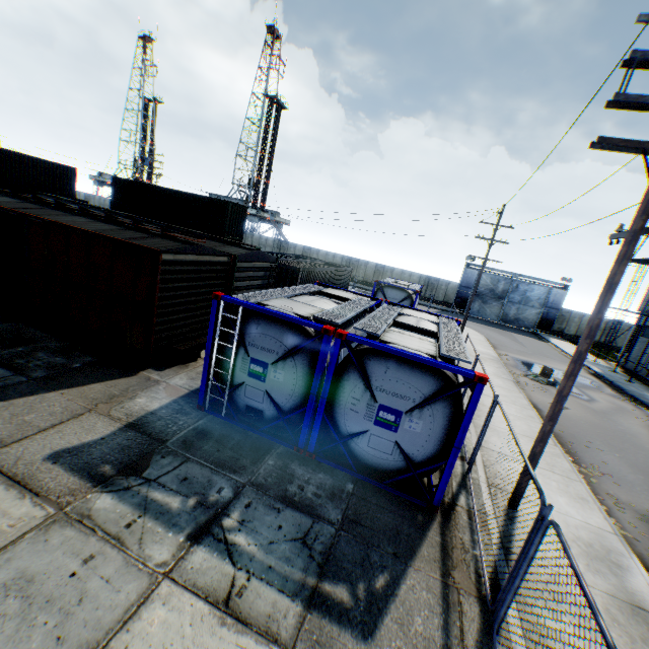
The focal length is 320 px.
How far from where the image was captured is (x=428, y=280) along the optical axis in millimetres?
42656

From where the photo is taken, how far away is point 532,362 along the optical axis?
23125mm

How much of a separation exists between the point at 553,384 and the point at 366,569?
17766 millimetres

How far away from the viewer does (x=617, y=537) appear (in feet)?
23.2

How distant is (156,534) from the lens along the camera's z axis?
16.0ft

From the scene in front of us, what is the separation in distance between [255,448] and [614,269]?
26.0 feet

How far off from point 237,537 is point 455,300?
136 feet

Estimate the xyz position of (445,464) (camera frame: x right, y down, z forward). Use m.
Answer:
(2.42, 2.80, 6.48)

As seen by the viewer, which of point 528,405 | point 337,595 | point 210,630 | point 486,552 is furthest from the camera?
point 528,405

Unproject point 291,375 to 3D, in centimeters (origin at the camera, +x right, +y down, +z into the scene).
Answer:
(-74, 114, 725)

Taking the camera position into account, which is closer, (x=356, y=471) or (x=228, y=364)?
(x=356, y=471)

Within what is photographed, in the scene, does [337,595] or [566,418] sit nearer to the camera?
[337,595]

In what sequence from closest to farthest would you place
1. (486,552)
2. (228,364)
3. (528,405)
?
(486,552) → (228,364) → (528,405)

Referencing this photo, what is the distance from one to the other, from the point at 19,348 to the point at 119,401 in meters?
3.99

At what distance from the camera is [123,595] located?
13.2 feet

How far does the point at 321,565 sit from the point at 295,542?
54 centimetres

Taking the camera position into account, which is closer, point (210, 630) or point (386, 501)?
point (210, 630)

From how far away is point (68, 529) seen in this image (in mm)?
4648

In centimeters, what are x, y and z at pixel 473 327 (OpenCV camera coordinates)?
(1501, 26, 3278)

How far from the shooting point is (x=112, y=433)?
669 centimetres

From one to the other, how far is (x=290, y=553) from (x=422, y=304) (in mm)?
38172

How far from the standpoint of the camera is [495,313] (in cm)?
4075

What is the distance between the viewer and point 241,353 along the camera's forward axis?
7.53 meters
